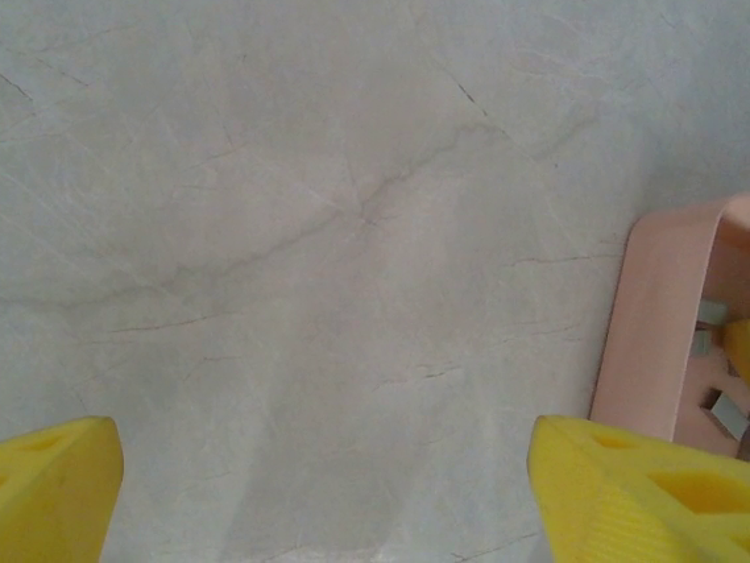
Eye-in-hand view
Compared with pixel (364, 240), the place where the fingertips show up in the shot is lower.
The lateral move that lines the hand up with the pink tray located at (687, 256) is 0.145 m right.
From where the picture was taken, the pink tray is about 0.203 m away.
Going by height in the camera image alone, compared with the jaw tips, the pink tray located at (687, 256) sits higher.
